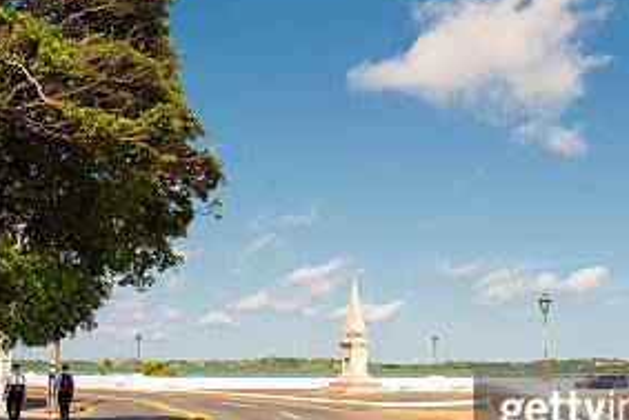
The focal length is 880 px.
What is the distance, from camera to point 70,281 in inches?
646

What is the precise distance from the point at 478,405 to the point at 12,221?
2841 cm

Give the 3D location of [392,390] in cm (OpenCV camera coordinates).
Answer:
(510, 1180, 5661)

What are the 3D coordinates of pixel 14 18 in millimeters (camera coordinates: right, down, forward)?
(-4470, -2827, 13607)

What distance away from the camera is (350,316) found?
55649 millimetres

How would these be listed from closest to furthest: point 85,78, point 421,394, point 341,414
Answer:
point 85,78
point 341,414
point 421,394

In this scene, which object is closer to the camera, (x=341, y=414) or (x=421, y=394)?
(x=341, y=414)

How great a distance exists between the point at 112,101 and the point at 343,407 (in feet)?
95.2

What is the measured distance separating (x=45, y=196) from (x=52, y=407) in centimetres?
2632

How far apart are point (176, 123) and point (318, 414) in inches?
925

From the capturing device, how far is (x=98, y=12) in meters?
16.9

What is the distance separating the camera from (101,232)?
1717 centimetres

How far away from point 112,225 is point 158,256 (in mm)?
2880

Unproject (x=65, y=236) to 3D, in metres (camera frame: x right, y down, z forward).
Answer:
(-4.83, 0.54, 17.34)

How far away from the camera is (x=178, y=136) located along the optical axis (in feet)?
58.4

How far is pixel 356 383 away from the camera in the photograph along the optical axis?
56219mm

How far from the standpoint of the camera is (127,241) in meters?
17.9

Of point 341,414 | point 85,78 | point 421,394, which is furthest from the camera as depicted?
point 421,394

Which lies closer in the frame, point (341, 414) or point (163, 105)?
point (163, 105)

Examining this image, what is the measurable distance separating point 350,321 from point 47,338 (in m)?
39.7

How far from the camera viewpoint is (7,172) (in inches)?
626

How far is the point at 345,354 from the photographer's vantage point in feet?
185
